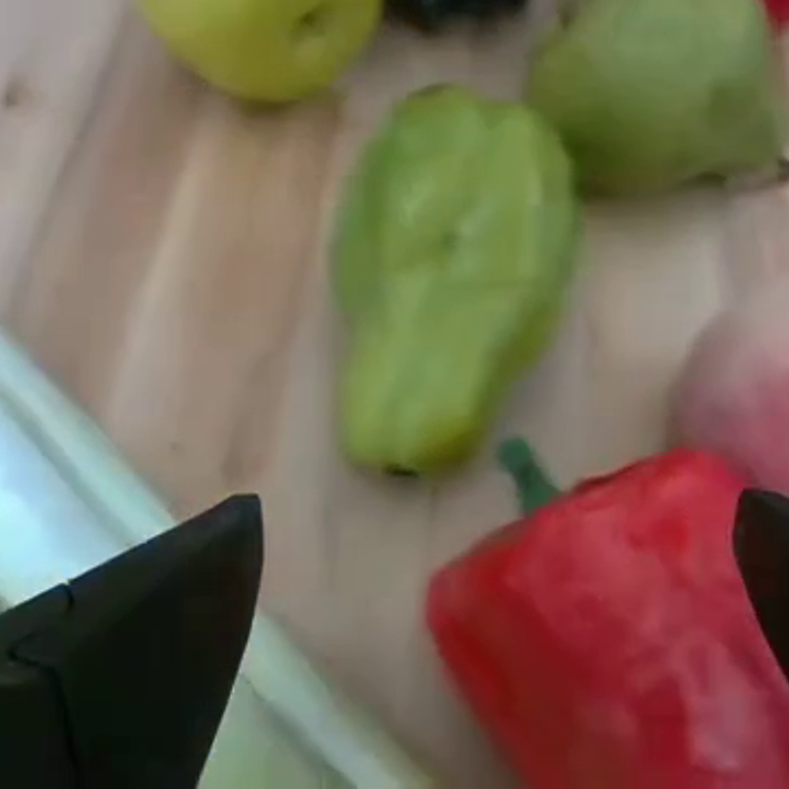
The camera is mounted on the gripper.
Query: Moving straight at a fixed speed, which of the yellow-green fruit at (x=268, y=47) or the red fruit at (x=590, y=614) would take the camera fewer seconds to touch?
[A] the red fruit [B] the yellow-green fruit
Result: A
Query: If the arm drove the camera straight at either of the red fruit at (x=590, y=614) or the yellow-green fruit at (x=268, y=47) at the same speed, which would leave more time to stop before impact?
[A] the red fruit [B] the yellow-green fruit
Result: B
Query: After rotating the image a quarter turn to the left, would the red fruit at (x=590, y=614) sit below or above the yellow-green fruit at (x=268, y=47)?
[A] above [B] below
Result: A
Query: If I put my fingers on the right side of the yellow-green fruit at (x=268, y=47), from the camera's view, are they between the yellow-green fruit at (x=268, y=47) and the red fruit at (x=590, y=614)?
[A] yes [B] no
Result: A
